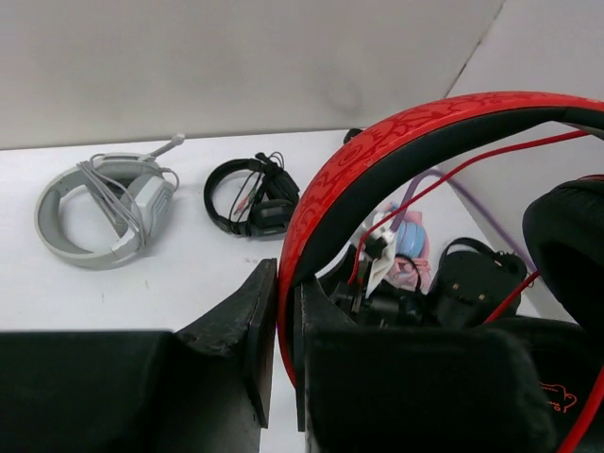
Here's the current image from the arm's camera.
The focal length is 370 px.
Operator: From where the camera stands, is the point at (x=217, y=29) or the point at (x=204, y=209) closer?
A) the point at (x=217, y=29)
B) the point at (x=204, y=209)
Robot: A) the point at (x=217, y=29)
Operator: Of the point at (x=157, y=62) and the point at (x=527, y=30), which has the smaller depth?
A) the point at (x=527, y=30)
B) the point at (x=157, y=62)
Robot: B) the point at (x=157, y=62)
Operator: So how far away from us is the point at (x=59, y=84) in this picture?
A) 17.3 cm
B) 31.8 cm
C) 107.9 cm
D) 58.6 cm
Robot: D) 58.6 cm
Operator: Compared with the point at (x=227, y=271), is the point at (x=544, y=162) farther from the camera?
A) No
B) Yes
Robot: B) Yes
